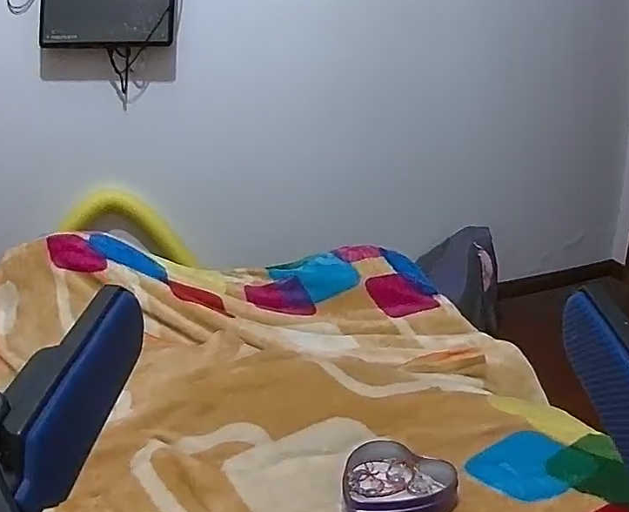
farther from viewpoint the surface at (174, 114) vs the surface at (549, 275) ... The surface at (549, 275).
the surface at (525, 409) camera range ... 0.6 meters.
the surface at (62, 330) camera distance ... 0.7 meters.
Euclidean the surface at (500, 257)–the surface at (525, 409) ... 1.6 meters.
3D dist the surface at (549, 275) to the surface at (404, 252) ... 0.7 meters.
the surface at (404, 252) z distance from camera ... 1.9 meters.
